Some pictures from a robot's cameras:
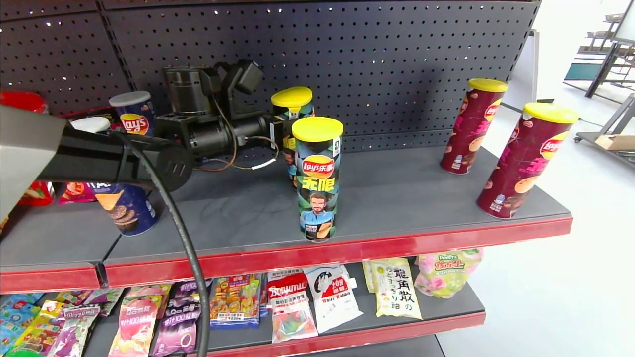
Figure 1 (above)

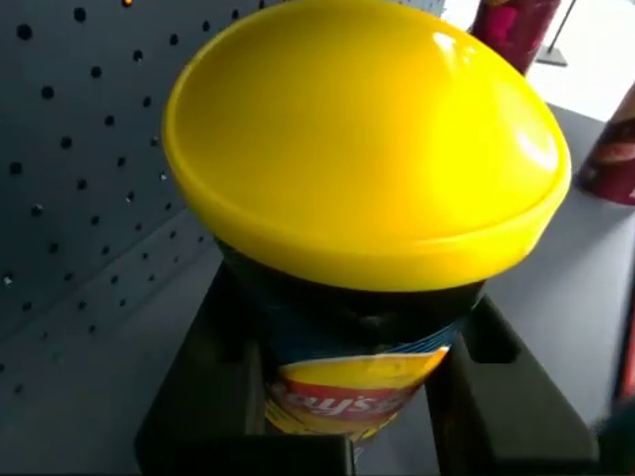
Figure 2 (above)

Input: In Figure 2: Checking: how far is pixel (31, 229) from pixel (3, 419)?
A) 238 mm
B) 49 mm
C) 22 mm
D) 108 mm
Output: D
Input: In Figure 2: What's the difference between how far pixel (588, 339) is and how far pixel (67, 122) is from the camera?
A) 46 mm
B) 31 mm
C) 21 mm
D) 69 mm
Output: D
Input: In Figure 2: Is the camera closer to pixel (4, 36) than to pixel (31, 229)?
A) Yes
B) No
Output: A
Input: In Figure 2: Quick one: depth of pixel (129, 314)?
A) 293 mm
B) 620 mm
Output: A
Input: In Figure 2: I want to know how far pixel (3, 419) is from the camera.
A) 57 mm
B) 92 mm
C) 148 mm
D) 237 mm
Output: D
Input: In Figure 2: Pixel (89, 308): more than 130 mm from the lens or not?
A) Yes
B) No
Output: A
